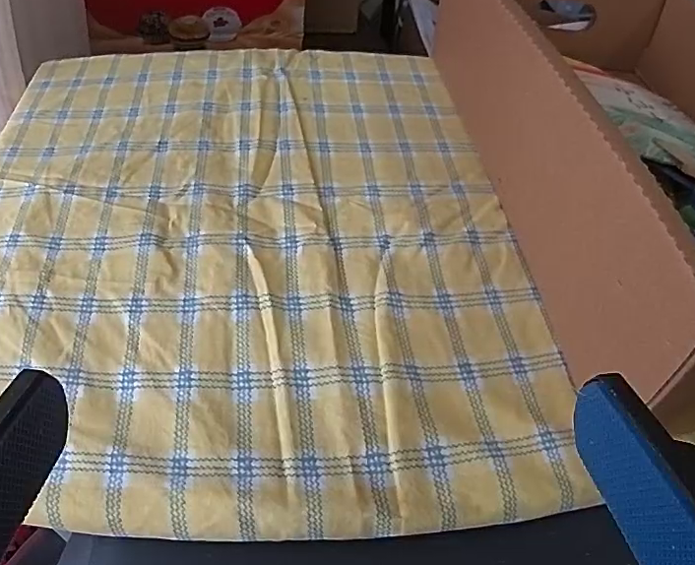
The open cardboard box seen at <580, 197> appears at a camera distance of 29.7 centimeters.
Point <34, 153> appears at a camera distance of 39.4 centimeters.
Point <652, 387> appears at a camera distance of 24.2 centimeters.
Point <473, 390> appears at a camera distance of 30.5 centimeters.
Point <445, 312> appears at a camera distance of 33.8 centimeters.
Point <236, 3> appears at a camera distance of 73.6 centimeters.
